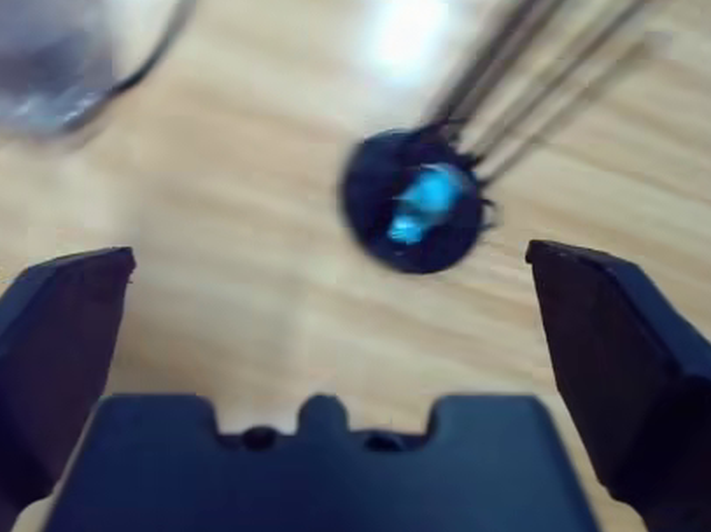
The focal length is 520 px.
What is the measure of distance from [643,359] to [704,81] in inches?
20.73

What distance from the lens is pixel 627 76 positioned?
47.1cm

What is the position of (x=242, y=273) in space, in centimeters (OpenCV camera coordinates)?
(-7.2, 0.5, 32.9)

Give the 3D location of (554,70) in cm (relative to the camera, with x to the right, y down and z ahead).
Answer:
(16.5, -16.3, 45.0)

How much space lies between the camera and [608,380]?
94 mm

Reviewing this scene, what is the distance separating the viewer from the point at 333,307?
1.111 feet

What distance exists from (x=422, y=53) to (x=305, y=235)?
0.608 ft

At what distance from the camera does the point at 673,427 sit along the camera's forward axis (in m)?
0.082

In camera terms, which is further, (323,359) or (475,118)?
(475,118)

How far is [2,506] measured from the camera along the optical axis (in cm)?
8.0

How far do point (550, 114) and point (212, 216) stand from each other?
28.5cm

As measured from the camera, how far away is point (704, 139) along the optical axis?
0.473 m

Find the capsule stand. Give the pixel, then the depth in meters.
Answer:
[415,207], 0.323 meters

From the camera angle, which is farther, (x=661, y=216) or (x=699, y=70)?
(x=699, y=70)

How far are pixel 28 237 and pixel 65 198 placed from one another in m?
0.032

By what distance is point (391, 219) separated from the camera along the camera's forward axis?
1.131 feet

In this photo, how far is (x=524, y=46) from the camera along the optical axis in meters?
0.449

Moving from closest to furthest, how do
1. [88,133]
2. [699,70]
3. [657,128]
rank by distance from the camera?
1. [88,133]
2. [657,128]
3. [699,70]
